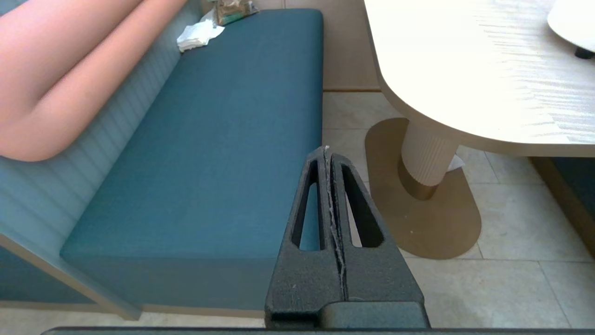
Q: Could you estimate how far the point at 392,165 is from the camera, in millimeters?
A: 1290 mm
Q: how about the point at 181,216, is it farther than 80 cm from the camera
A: no
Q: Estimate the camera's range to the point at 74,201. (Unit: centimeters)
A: 58.2 cm
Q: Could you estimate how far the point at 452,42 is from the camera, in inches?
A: 19.1 in
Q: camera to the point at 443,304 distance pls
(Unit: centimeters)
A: 93.1 cm
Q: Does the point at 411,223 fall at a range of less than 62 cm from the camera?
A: no
